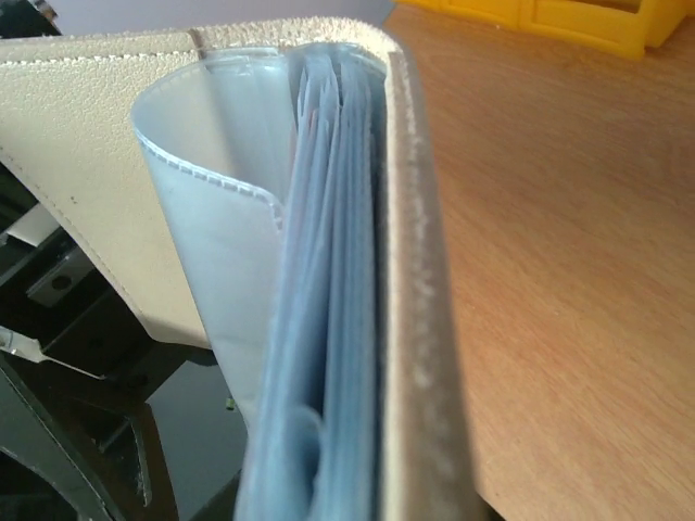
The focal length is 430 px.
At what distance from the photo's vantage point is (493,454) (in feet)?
1.026

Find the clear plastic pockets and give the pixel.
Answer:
(327,327)

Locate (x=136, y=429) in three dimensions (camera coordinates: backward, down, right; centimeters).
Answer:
(-14.7, 6.0, -7.2)

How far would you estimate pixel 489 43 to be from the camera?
1.472 feet

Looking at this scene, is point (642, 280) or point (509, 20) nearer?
point (642, 280)

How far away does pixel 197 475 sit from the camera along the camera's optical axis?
21.48 inches

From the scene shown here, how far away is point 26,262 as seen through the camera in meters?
0.139

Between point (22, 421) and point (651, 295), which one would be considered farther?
point (651, 295)

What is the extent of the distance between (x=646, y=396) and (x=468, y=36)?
1.309 feet

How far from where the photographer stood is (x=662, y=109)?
0.310 m

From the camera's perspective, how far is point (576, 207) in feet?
1.083

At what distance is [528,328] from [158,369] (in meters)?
0.266

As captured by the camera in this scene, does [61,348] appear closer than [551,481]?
Yes

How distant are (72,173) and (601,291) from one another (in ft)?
1.043

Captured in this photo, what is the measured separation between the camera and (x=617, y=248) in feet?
0.987

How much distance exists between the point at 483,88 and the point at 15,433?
1.485 ft

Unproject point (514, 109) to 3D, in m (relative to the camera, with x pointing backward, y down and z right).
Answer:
(-0.400, -0.140, 0.160)

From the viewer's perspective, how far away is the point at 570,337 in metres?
0.303
